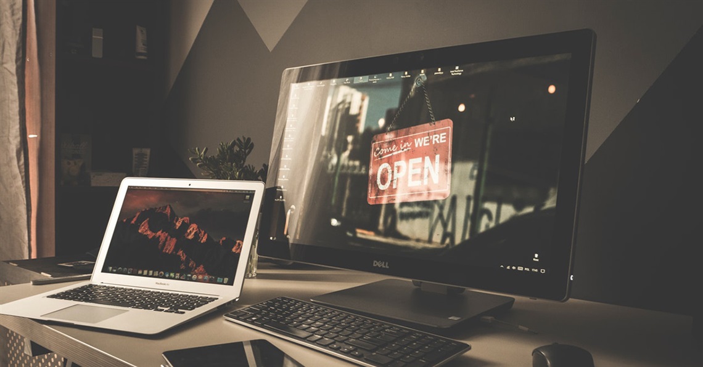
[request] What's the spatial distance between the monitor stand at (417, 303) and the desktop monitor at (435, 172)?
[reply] 0.7 feet
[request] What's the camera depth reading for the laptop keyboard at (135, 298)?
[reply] 4.1 feet
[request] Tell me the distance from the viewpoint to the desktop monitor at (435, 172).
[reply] 4.0 feet
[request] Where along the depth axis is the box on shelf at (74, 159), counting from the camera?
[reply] 7.4 feet
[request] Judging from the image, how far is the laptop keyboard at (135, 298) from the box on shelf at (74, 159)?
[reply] 3.7 feet
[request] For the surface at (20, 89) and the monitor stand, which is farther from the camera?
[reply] The surface at (20, 89)
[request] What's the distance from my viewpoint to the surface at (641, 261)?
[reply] 4.3 feet
